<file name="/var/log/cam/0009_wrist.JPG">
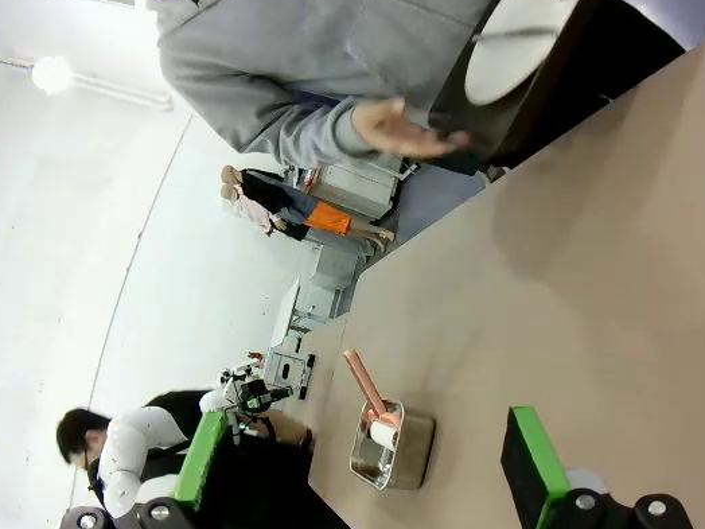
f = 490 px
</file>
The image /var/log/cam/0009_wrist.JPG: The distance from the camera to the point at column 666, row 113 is 39 cm.
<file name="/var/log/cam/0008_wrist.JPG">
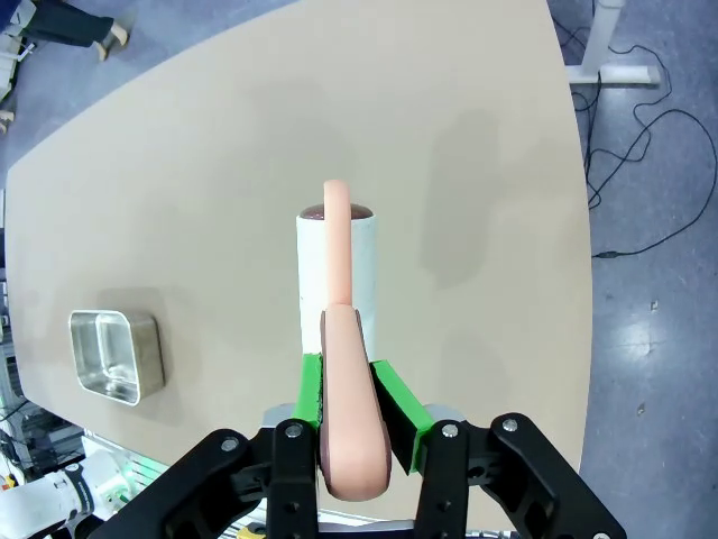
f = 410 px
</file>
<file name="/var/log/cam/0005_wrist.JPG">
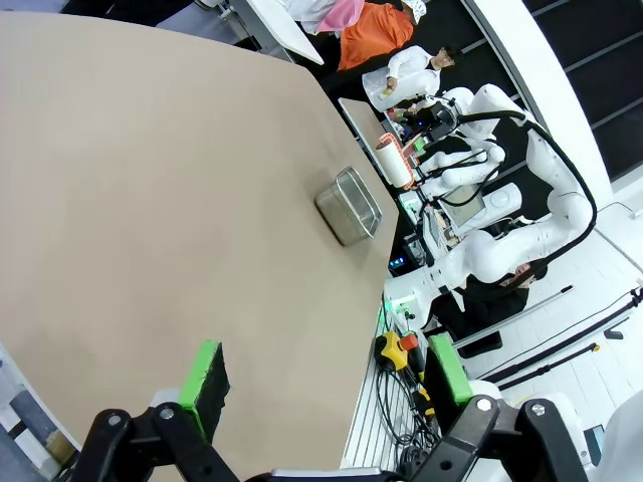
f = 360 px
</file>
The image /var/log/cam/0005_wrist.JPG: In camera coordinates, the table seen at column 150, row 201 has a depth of 31 cm.
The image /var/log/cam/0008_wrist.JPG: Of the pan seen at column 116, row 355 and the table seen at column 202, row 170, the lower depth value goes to the table.
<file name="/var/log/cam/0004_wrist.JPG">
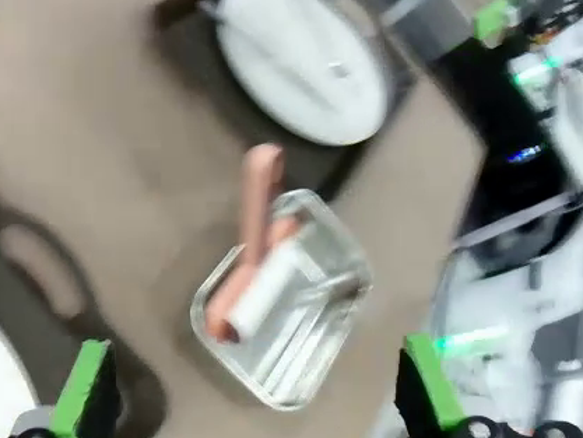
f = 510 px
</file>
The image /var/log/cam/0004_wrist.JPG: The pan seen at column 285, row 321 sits 48 cm from the camera.
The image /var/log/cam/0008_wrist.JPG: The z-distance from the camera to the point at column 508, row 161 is 34 cm.
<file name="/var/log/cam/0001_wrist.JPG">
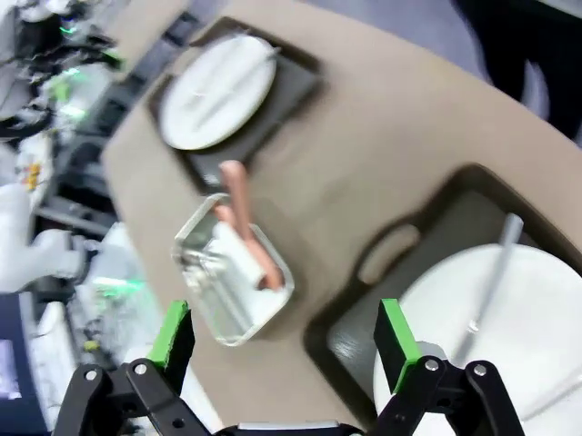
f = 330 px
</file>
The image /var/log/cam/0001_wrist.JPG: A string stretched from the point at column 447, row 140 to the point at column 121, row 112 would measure 164 cm.
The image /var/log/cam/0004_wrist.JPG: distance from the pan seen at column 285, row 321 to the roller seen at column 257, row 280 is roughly 8 cm
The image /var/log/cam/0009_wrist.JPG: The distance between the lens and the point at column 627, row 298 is 39 cm.
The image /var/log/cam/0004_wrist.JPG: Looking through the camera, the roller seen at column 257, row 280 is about 42 cm away.
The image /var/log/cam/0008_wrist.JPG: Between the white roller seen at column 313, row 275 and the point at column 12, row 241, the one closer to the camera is the white roller seen at column 313, row 275.
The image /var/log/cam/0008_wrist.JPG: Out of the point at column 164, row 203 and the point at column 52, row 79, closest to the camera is the point at column 164, row 203.
